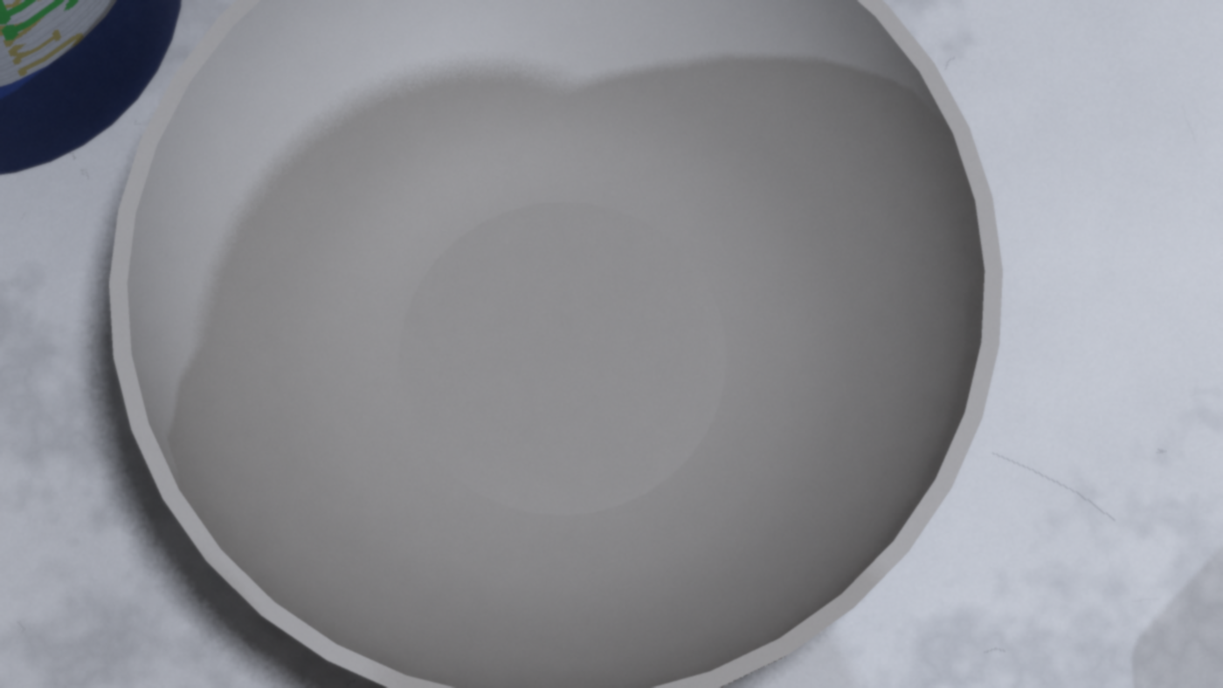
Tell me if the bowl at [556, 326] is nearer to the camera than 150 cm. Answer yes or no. Yes.
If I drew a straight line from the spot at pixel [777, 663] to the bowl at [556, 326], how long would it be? 7.2 cm.
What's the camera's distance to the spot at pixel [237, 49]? 59.3 cm.
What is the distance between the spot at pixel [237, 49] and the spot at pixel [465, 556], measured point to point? 9.7 cm.
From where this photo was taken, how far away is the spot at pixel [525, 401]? 61.5 cm.
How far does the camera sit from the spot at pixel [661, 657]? 58.1 cm.
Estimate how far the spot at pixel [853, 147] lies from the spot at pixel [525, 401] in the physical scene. 7.3 cm.
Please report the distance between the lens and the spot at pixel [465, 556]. 60.5 cm.
